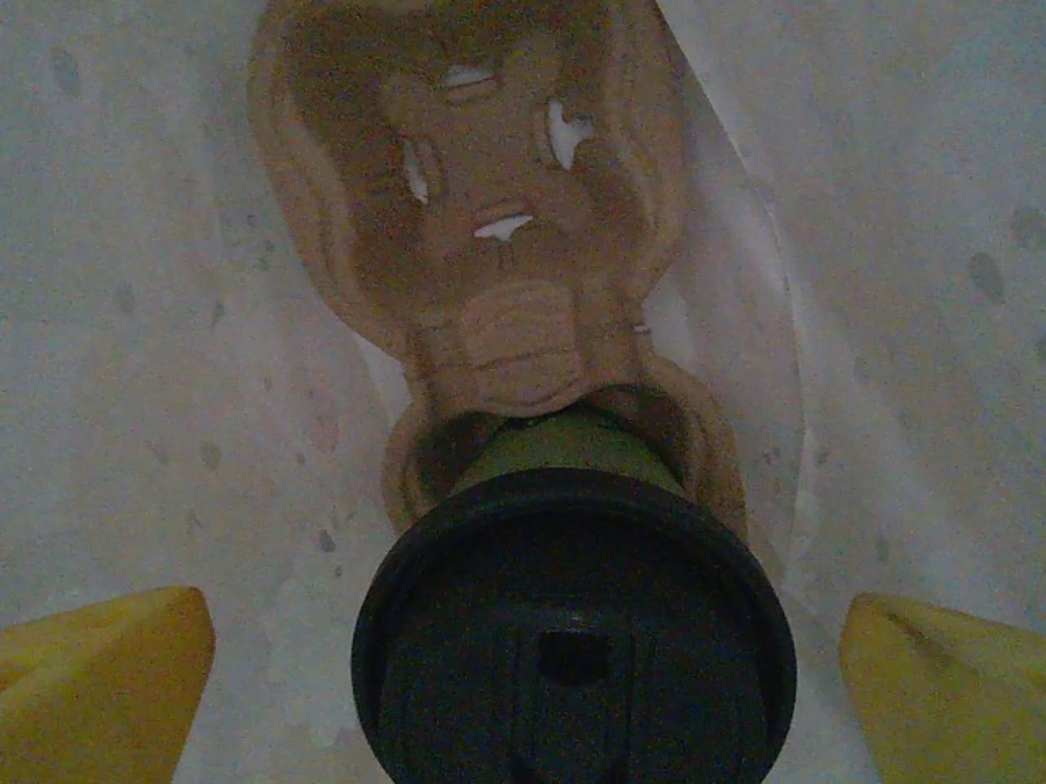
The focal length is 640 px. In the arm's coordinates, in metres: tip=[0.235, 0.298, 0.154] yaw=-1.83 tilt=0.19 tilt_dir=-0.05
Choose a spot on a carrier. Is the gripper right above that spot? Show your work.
Carrier: at (491, 213)
Where the gripper would land: (533, 546)
Gap right in the image ≈ -0.017 m
Gap up in the image ≈ 0.057 m
Image right, in the arm's axes = (cos(yaw), sin(yaw)) = (cos(-1.83), sin(-1.83)) = (-0.256, -0.967)
Image up, in the arm's axes = (-sin(yaw), cos(yaw)) = (0.967, -0.256)
Move = gap right × image right + gap up × image up = -0.017 × (-0.256, -0.967) + 0.057 × (0.967, -0.256) = (0.059, 0.002) m
New position = tip + move = (0.235, 0.298) + (0.059, 0.002) = (0.294, 0.300) m
Length of the move = √(0.059² + 0.002²) = 0.059 m
Lined up (within 0.02 m)? 0.059 ≥ 0.02, so no
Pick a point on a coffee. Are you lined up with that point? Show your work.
Coffee: at (572, 637)
Where the gripper would land: (533, 546)
Gap right in the image ≈ 0.007 m
Gap up in the image ≈ -0.013 m
Image right, in the arm's axes = (cos(yaw), sin(yaw)) = (cos(-1.83), sin(-1.83)) = (-0.256, -0.967)
Image up, in the arm's axes = (-sin(yaw), cos(yaw)) = (0.967, -0.256)
Move = gap right × image right + gap up × image up = 0.007 × (-0.256, -0.967) + (-0.013) × (0.967, -0.256) = (-0.014, -0.003) m
New position = tip + move = (0.235, 0.298) + (-0.014, -0.003) = (0.221, 0.295) m
Length of the move = √((-0.014)² + (-0.003)²) = 0.014 m
Lined up (within 0.02 m)? 0.014 < 0.02, so yes
